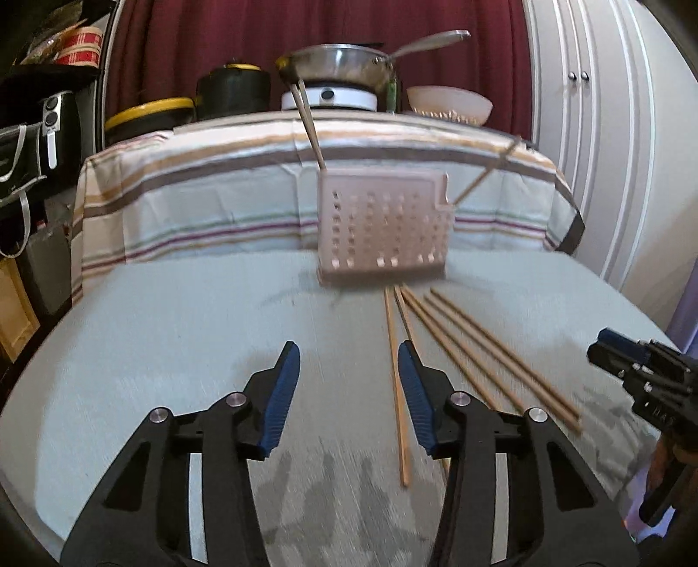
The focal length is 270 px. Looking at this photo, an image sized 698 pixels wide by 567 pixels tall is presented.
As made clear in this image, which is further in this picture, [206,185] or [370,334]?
[206,185]

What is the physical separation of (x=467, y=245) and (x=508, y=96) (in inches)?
28.84

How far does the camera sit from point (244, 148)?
43.3 centimetres

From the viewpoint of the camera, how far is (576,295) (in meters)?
0.34

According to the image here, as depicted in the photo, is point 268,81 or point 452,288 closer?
point 452,288

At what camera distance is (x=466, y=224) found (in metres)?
0.55

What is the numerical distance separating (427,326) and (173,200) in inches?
20.93

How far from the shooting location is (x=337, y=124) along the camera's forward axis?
46.3 cm

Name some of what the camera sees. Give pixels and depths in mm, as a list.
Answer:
- pink perforated utensil holder [384,227]: 320 mm
- white bowl [449,105]: 503 mm
- steel pan [340,61]: 455 mm

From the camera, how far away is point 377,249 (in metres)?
0.33

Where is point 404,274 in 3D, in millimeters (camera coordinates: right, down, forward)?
(75, -10, 360)

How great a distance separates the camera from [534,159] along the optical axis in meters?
0.49

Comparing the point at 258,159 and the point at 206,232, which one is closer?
the point at 258,159

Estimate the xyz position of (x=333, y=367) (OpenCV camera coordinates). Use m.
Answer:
(-0.014, 0.075, 0.228)

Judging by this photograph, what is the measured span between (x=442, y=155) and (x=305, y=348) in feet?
1.48

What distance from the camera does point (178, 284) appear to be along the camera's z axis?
338 millimetres

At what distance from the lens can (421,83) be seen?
82.6cm

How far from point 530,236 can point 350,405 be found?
606 mm
